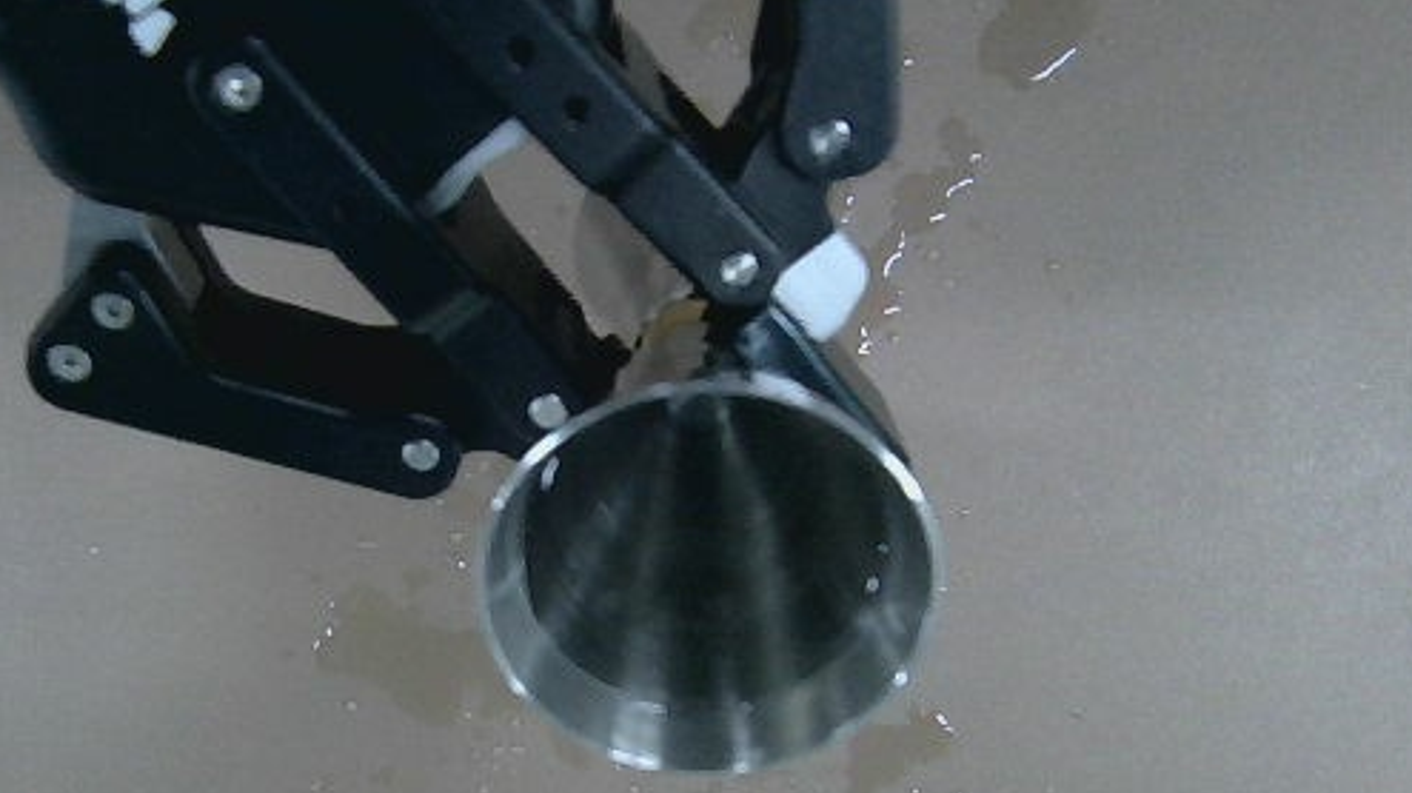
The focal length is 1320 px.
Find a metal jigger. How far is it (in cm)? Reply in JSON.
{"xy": [714, 557], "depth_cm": 15.8}
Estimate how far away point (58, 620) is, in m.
0.388
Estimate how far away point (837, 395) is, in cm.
17.0
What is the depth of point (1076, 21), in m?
0.322
